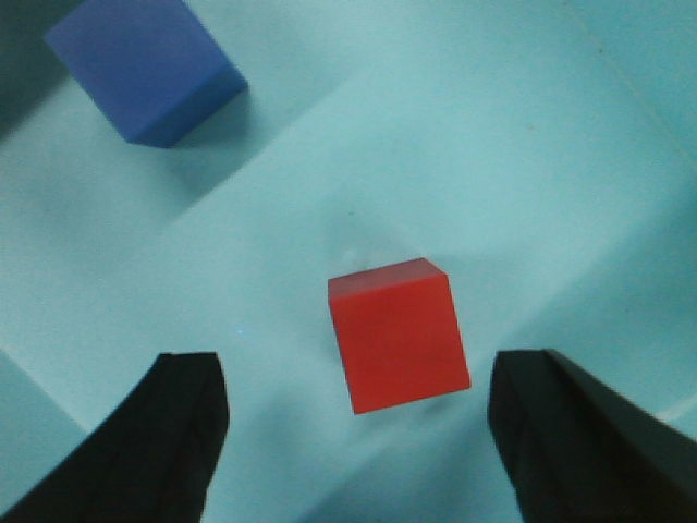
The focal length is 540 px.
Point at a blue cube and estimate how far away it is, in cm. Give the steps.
Pixel: (147, 65)
Opposite edges: (93, 100), (198, 18)
Apparent size = sqrt((198 - 93)**2 + (100 - 18)**2) = 133 px
Physical size ~ 3.6 cm
Distance from the camera = focal length * physical size / apparent size = 540 * 3.6 / 133 = 14.6 cm
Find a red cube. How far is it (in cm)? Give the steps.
Pixel: (396, 331)
Opposite edges: (383, 267), (413, 400)
Apparent size = sqrt((413 - 383)**2 + (400 - 267)**2) = 136 px
Physical size ~ 4.4 cm
Distance from the camera = focal length * physical size / apparent size = 540 * 4.4 / 136 = 17.5 cm
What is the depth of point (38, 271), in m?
0.18
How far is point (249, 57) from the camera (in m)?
0.18
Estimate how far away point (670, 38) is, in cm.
15.2
